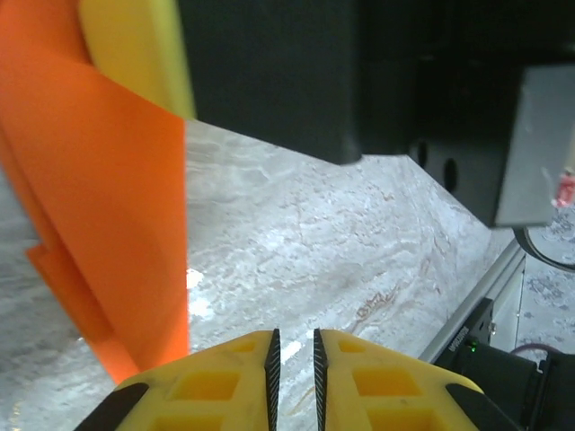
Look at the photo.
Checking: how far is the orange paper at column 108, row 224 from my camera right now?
9.7cm.

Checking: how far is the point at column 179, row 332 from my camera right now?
12.0cm.

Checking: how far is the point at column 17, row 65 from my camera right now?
7.7cm.

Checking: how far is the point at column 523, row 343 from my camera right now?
61.3cm.

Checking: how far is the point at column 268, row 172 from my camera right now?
13.9cm.

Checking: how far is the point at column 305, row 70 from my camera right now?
6.2cm.

